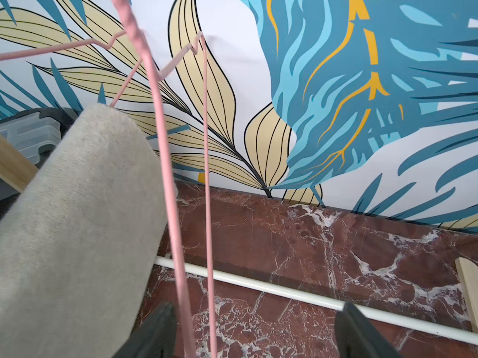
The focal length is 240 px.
Counting only the direction the gripper points, the scarf at x=59, y=245 is ahead of the jaw tips by 4.0 inches.
To reach the scarf at x=59, y=245, the hand has to go left.
